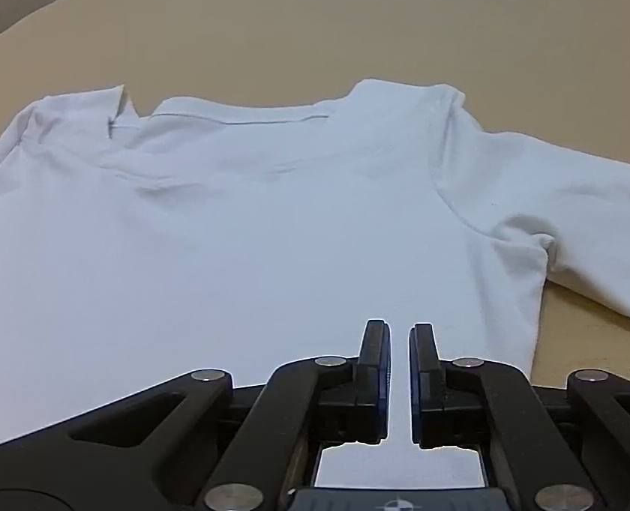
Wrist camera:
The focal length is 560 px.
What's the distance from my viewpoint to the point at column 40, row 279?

I'd say 31.7 cm.

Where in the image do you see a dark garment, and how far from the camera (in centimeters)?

The camera can't see the dark garment from here.

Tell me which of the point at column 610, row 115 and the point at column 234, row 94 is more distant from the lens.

The point at column 234, row 94 is more distant.

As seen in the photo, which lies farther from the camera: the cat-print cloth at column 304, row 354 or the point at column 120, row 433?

I can't spot any cat-print cloth.

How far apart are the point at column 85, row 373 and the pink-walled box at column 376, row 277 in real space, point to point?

I can't find the pink-walled box in this picture.

